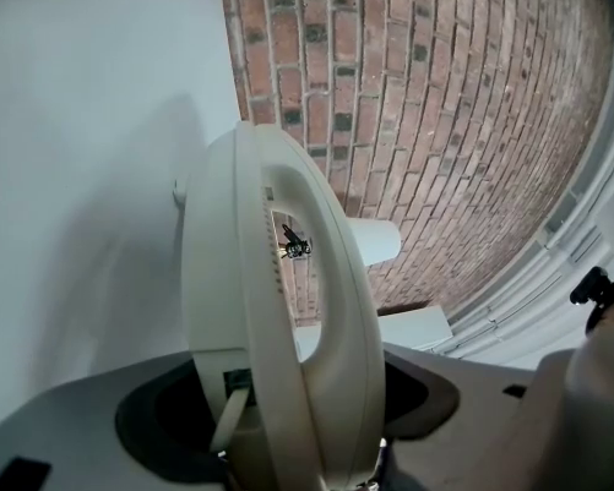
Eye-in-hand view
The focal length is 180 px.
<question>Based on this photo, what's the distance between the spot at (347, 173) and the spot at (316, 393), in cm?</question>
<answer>49.9 cm</answer>
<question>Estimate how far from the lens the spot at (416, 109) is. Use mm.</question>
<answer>The spot at (416, 109) sits about 363 mm away.</answer>
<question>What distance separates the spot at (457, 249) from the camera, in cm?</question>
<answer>Maybe 81.7 cm.</answer>
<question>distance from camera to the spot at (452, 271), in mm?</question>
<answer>It's roughly 986 mm from the lens.</answer>
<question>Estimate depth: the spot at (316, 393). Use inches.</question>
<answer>Estimated at 2.5 in.</answer>
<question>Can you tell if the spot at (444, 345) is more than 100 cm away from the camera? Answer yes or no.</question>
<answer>Yes.</answer>
